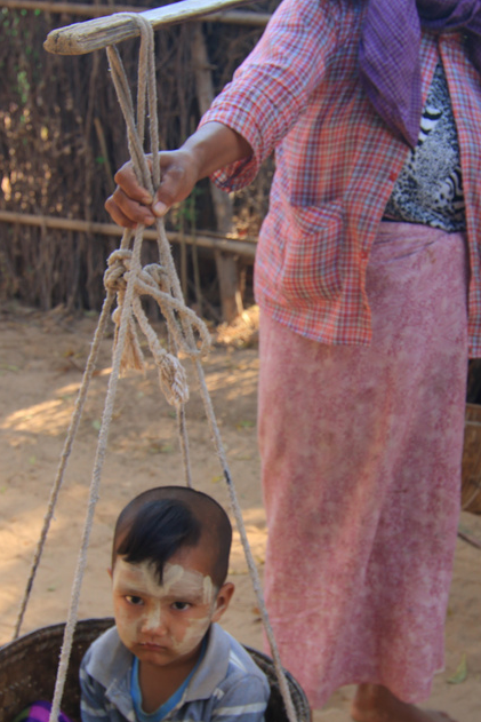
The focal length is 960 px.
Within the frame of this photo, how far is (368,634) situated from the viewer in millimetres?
2345

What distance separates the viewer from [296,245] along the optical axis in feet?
6.44

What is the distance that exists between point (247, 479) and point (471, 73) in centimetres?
258

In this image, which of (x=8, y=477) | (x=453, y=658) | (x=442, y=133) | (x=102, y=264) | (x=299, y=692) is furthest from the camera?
(x=102, y=264)

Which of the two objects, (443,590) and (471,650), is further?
(471,650)

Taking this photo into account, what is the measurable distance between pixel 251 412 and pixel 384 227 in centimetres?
296

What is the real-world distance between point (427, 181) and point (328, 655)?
43.6 inches

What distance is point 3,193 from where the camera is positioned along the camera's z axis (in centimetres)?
626

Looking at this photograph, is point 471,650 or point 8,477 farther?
point 8,477

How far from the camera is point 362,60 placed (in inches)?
74.3

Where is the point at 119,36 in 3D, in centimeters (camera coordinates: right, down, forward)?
(-16, -44, 132)

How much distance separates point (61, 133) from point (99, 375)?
1.64m

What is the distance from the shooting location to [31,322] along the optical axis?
6.09 m

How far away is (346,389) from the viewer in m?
2.08

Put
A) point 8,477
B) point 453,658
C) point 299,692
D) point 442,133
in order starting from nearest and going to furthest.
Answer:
point 299,692, point 442,133, point 453,658, point 8,477

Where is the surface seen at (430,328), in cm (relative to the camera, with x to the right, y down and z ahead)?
(41, -7, 207)

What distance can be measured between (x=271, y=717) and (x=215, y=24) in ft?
14.7

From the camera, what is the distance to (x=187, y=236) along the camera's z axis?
5.72 metres

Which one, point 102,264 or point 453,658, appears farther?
point 102,264

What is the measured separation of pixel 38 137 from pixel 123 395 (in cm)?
192

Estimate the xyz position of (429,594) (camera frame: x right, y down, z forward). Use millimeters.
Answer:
(456, 564, 2276)

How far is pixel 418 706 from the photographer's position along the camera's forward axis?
9.01 feet

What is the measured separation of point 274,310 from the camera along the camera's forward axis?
212 centimetres
